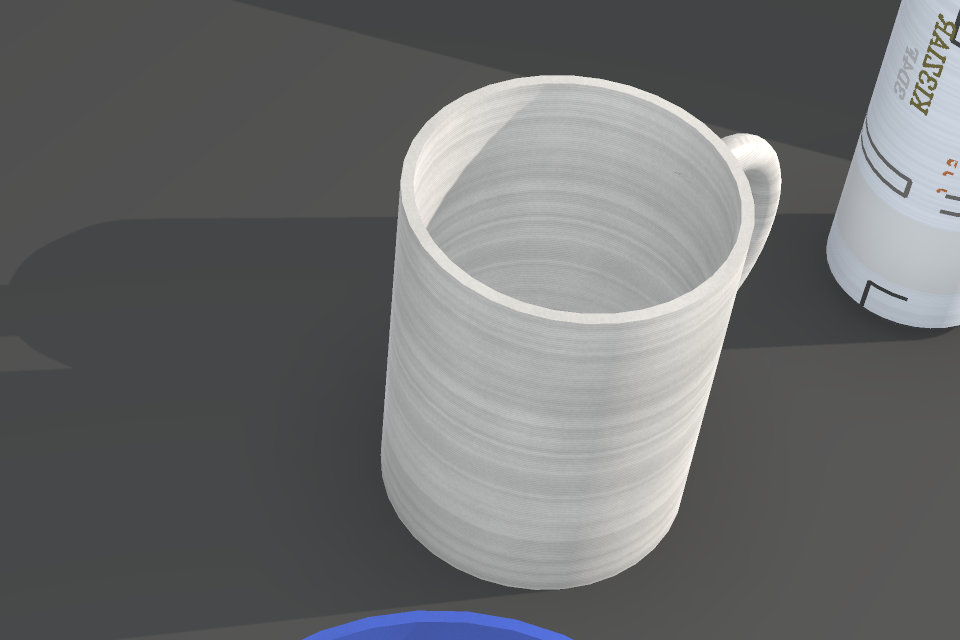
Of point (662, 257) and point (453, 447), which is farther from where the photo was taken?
point (662, 257)

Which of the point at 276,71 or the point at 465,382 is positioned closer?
the point at 465,382

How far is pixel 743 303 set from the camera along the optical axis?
1.858 ft

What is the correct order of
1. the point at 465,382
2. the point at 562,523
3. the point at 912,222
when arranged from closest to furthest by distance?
the point at 465,382
the point at 562,523
the point at 912,222

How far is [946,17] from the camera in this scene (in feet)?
1.596

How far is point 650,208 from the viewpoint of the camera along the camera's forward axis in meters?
0.490

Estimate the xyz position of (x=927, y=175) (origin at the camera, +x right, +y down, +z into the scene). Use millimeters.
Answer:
(122, -39, 519)

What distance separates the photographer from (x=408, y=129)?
1.987 feet

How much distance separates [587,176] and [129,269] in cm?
14.6

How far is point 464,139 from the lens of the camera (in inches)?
18.49

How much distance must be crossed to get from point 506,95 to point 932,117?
0.120 m

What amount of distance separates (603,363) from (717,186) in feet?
0.206

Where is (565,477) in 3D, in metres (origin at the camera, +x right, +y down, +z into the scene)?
(0.020, 0.038, 0.457)

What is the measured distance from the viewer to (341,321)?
54.8 cm

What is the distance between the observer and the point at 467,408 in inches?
17.64

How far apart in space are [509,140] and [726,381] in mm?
110

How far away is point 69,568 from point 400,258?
121 millimetres

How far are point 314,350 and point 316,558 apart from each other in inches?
2.81

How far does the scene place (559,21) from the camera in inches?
25.53

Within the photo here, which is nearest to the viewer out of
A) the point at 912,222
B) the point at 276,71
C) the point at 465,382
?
the point at 465,382

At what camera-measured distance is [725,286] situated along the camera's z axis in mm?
431

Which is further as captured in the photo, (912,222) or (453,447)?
(912,222)

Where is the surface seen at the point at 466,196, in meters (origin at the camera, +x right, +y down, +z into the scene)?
(-0.003, -0.032, 0.487)
